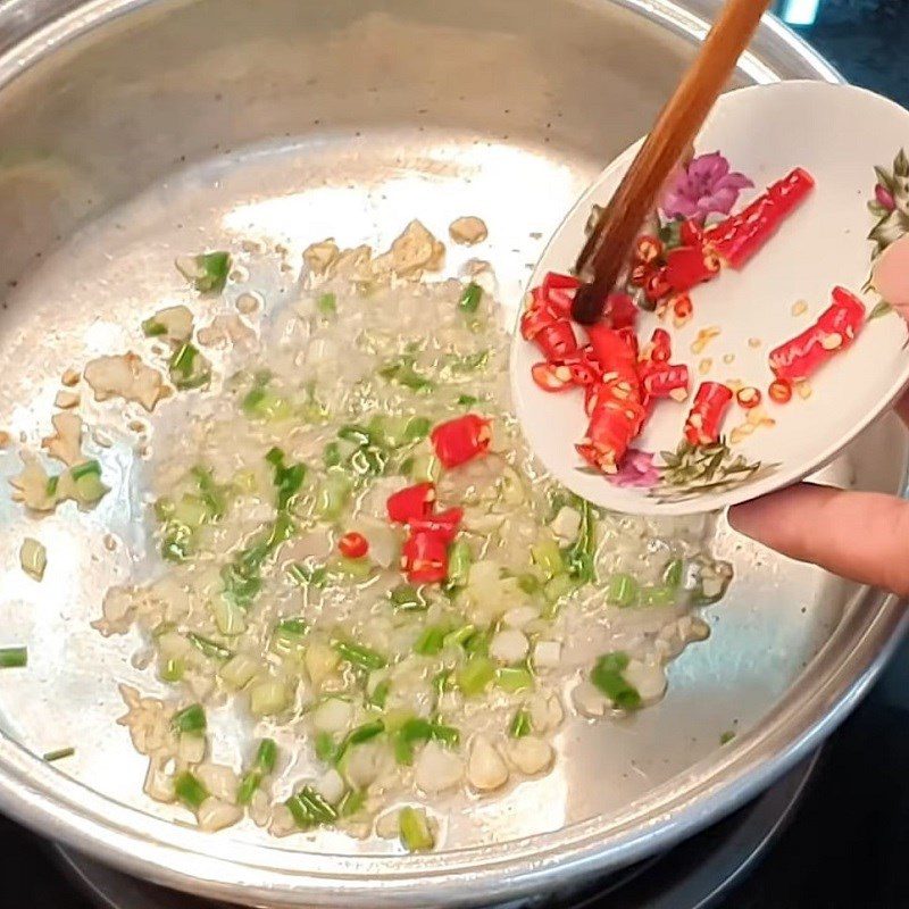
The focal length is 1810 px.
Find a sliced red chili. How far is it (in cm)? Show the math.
Pixel: (759, 218)
Edges: (718, 253), (810, 175)
Size in the image = √((810 - 718)² + (253 - 175)²) = 121 px
True size ≈ 2.5 cm
Distance from the camera = focal length × true size / size in the image = 1810 × 2.5 / 121 = 37.4 cm
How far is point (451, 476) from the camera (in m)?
0.41
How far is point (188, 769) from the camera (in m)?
0.38
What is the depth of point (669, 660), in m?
0.40
